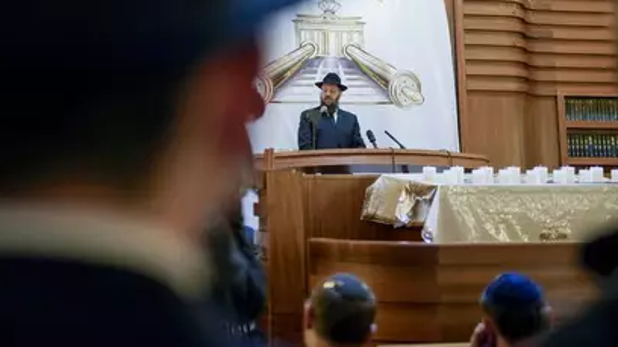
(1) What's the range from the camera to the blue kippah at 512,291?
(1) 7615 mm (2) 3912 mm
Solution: 2
